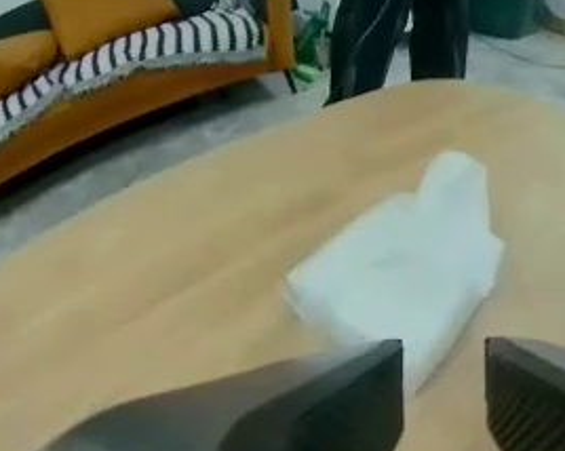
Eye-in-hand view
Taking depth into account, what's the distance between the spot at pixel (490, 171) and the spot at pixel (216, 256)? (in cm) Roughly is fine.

About 27 cm.

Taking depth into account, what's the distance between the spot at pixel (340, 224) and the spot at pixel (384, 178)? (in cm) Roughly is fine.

About 7 cm.

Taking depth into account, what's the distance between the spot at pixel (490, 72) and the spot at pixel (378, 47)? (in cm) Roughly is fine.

About 126 cm.

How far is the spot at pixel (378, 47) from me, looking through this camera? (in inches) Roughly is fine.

Roughly 25 in from the viewpoint.

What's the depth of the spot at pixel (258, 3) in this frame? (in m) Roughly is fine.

Somewhere near 1.13 m.

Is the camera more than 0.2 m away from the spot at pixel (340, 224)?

Yes.

